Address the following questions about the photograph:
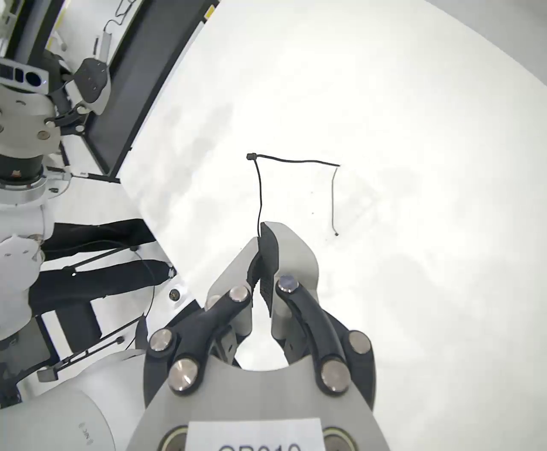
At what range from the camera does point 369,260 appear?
286 millimetres

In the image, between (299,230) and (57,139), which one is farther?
(299,230)

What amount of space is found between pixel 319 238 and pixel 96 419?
514mm

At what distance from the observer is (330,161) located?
304mm

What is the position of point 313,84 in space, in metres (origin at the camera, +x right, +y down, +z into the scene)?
(0.063, -0.205, 0.311)

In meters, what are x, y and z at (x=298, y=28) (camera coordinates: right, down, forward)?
(0.044, -0.306, 0.318)

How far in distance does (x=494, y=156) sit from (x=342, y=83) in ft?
0.701

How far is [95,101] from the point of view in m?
0.197

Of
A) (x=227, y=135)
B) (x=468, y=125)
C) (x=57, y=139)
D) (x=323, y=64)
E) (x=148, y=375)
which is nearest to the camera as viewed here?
(x=148, y=375)

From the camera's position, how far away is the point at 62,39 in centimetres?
150.7

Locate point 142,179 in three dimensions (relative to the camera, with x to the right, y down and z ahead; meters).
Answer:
(-0.300, -0.089, 0.472)

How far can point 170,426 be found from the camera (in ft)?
0.148

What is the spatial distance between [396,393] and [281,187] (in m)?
0.340

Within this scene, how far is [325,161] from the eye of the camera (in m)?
0.307

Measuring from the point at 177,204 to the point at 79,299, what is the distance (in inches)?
28.37

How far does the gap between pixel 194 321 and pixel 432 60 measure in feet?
1.252

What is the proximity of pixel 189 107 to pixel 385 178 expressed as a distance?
380 mm

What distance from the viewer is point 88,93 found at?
197mm

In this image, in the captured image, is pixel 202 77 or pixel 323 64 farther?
pixel 202 77

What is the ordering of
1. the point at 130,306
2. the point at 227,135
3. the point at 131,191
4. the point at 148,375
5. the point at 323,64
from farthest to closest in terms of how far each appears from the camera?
the point at 130,306
the point at 131,191
the point at 227,135
the point at 323,64
the point at 148,375

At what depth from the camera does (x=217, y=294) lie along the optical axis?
3.34 inches

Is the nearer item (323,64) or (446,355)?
(446,355)

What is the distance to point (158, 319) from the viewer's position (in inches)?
28.50
